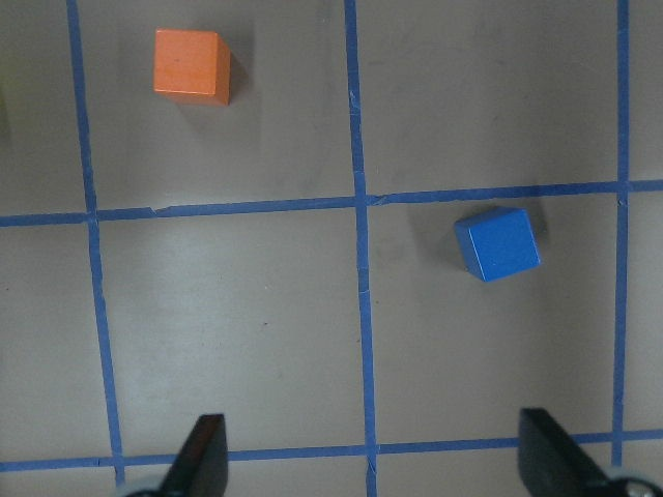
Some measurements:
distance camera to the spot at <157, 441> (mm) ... 462
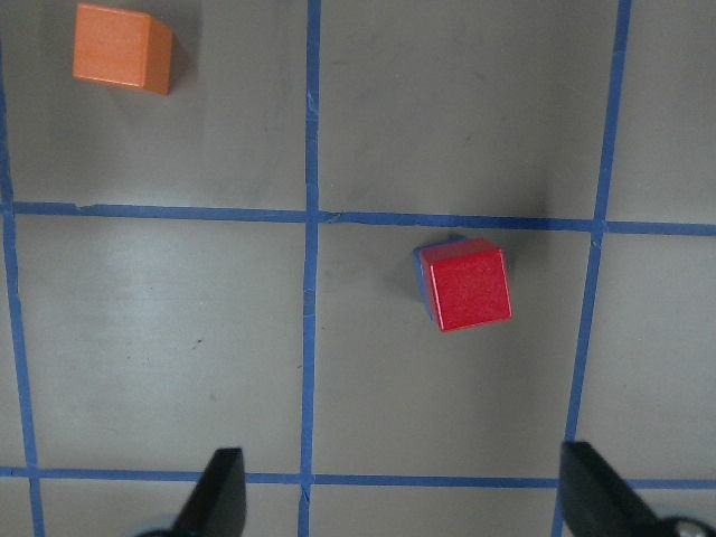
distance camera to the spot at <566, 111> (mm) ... 411
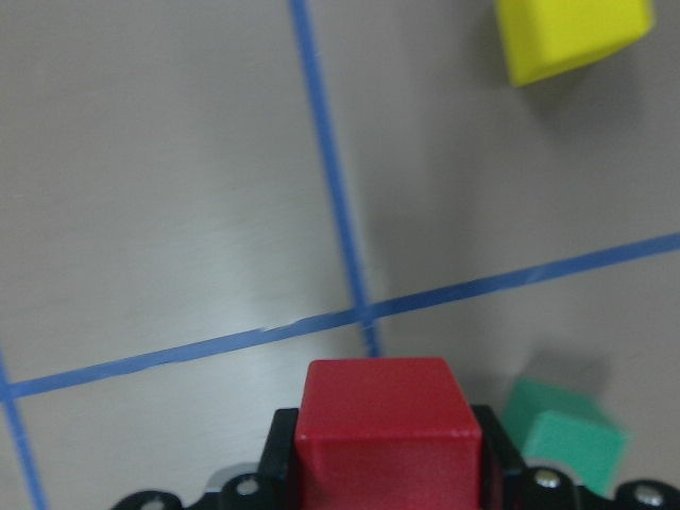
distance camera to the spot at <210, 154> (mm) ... 291
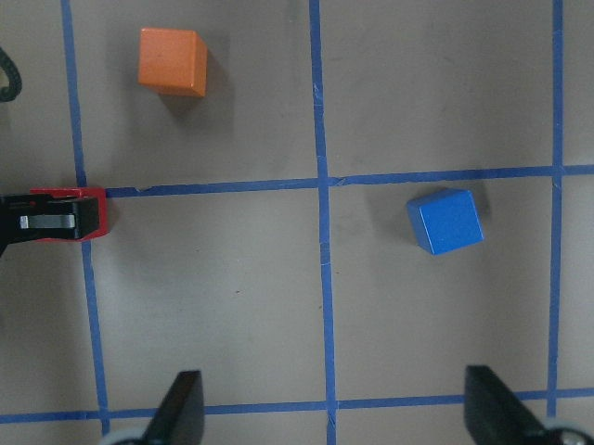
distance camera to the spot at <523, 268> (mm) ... 446
